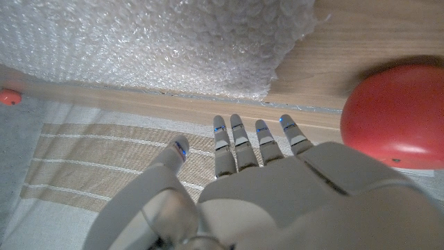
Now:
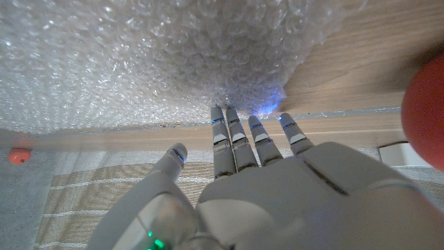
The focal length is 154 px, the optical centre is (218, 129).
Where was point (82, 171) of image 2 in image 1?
[74, 124]
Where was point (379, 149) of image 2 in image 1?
hidden
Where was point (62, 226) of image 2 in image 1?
[52, 172]
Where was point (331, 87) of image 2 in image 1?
[303, 85]
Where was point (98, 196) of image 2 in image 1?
[89, 149]
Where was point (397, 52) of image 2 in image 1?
[345, 68]
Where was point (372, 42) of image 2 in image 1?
[328, 57]
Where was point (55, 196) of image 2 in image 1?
[45, 143]
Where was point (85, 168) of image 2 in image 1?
[77, 121]
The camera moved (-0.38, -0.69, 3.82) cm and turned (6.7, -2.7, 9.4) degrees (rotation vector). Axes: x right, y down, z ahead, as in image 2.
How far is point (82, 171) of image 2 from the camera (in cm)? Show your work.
In image 1: (74, 124)
Lens distortion: small
With the camera's turn undone = (74, 124) rotated by (-6.7, 2.7, -9.4) degrees = (88, 164)
Shift in y = 164 - 171 = -7 px, too small to triangulate
Depth: about 70.5 cm
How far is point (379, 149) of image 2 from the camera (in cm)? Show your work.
In image 1: hidden, so can't triangulate
Depth: about 37.5 cm
